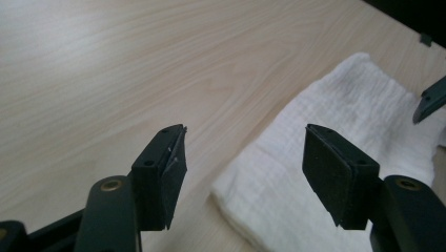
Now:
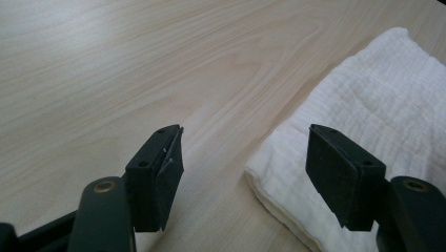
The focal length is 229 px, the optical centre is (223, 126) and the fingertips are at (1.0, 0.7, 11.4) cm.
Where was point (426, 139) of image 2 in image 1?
[382, 155]
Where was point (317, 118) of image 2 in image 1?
[280, 139]
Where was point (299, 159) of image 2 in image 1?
[261, 178]
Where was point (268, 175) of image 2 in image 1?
[231, 194]
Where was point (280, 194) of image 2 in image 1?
[241, 211]
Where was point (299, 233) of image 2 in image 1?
[259, 247]
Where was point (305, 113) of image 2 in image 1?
[270, 136]
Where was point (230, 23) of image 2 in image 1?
[208, 50]
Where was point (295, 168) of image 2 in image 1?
[257, 186]
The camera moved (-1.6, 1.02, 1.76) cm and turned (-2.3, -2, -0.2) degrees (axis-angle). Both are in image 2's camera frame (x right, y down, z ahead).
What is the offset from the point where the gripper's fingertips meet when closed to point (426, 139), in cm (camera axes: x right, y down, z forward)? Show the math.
Match in image 1: (382, 155)
Lens distortion: small
Corrected for the turn = (382, 155) rotated by (2.3, 2, 0.2) degrees = (393, 147)
Parallax in x = 393 - 426 = -33 px
Pixels from centre = 393 - 223 = 170 px
Depth = (focal length * move right - pixels from centre * move ahead) / parallax = (229 * (-1.6) - 170 * 1.76) / (-33) = (-366.4 - 299.2) / (-33) = -665.6 / (-33) = 20.2 cm
Right of the camera ≈ 18.1 cm
Down from the camera ≈ 1.2 cm
From the fingertips = (right, down, depth) - fingertips = (18.1, 1.2, 20.2) - (1.0, 0.7, 11.4) = (17.1, 0.5, 8.8) cm
Between the fingers? no
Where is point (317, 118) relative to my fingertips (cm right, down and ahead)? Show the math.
Match in image 1: (280, 139)
Lens distortion: small
Corrected for the turn = (280, 139) rotated by (2.3, 2, 0.2) degrees = (288, 130)
Parallax in x = 288 - 317 = -29 px
Pixels from centre = 288 - 223 = 65 px
Depth = (focal length * move right - pixels from centre * move ahead) / parallax = (229 * (-1.6) - 65 * 1.76) / (-29) = (-366.4 - 114.4) / (-29) = -480.8 / (-29) = 16.6 cm
Right of the camera = (x - centre x) * depth / focal length = (317 - 223) * 16.6 / 229 = 6.8 cm
Down from the camera = (y - centre y) * depth / focal length = (118 - 126) * 16.6 / 229 = -0.6 cm
From the fingertips = (right, down, depth) - fingertips = (6.8, -0.6, 16.6) - (1.0, 0.7, 11.4) = (5.8, -1.3, 5.2) cm
Between the fingers? no
